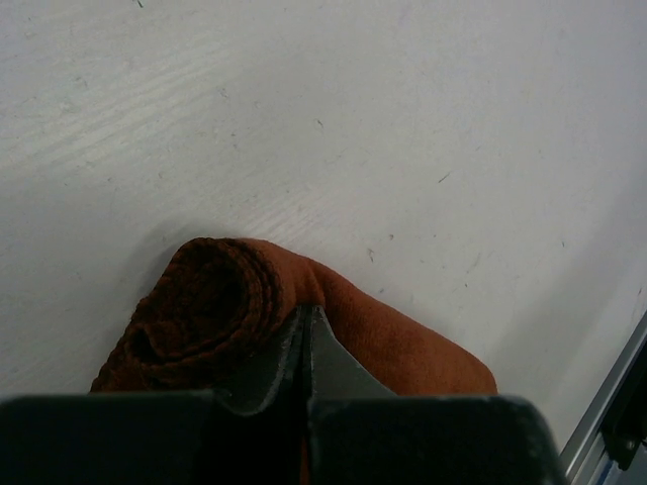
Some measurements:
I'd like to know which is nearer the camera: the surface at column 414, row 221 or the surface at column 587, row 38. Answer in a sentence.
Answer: Between the surface at column 414, row 221 and the surface at column 587, row 38, the lens is nearest to the surface at column 414, row 221.
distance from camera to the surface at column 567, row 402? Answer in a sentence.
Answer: Looking through the camera, the surface at column 567, row 402 is about 12.6 inches away.
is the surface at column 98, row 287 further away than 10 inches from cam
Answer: No
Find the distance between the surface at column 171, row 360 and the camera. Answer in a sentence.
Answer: The surface at column 171, row 360 lies at roughly 4.7 inches from the camera.
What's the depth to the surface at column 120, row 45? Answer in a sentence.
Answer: From the viewpoint of this photo, the surface at column 120, row 45 is 4.9 inches away.
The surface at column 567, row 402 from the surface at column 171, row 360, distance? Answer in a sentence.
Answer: The surface at column 567, row 402 and the surface at column 171, row 360 sit about 13.0 inches from each other.
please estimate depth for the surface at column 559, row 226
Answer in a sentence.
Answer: The picture puts the surface at column 559, row 226 at a depth of 11.2 inches.
